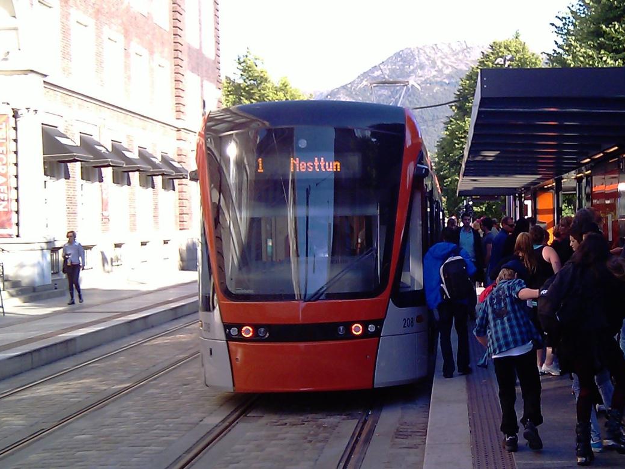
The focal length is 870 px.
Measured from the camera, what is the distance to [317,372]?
8.48 m

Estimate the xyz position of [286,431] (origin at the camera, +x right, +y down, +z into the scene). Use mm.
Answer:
(-248, 1853, 8204)

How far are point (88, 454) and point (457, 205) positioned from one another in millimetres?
48692

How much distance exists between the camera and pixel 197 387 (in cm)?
1060

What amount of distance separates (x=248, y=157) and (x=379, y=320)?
2153 millimetres

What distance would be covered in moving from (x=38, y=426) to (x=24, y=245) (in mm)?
14345

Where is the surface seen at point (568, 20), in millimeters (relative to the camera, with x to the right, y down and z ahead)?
(12009, -10035, 40909)

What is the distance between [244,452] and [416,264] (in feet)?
9.34

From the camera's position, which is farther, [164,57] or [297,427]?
[164,57]

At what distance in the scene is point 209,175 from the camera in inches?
357

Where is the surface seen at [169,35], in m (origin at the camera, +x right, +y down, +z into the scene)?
(-6.36, -8.81, 38.67)

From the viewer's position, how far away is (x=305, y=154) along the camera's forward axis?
8.99 meters

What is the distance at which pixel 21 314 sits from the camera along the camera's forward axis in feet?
63.1

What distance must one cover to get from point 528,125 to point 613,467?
8545 mm

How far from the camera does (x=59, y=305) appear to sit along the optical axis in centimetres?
2126

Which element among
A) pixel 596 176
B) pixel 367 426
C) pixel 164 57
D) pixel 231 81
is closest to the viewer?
pixel 367 426

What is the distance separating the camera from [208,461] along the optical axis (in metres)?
7.10

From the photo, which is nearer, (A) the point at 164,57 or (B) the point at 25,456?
(B) the point at 25,456

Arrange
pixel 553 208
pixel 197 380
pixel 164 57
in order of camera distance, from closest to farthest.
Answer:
pixel 197 380
pixel 553 208
pixel 164 57

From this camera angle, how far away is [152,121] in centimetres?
3608

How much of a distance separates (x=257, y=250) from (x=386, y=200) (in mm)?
1425

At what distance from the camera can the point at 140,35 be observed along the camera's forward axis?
3495cm

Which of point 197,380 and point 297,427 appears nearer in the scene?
point 297,427
